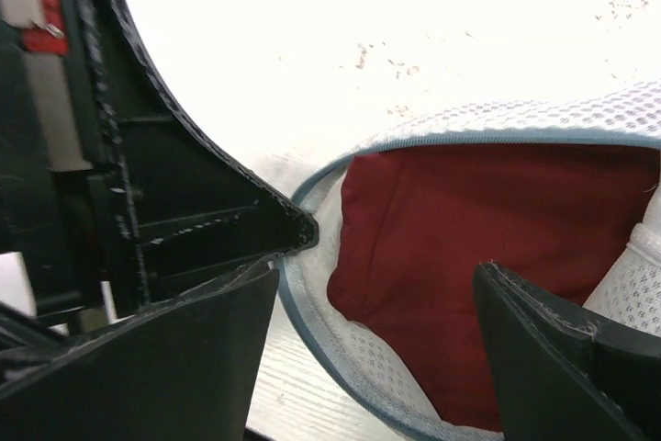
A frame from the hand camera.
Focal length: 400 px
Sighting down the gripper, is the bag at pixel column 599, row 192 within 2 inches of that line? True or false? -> false
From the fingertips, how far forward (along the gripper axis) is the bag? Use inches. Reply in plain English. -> That'd be 1.2 inches.
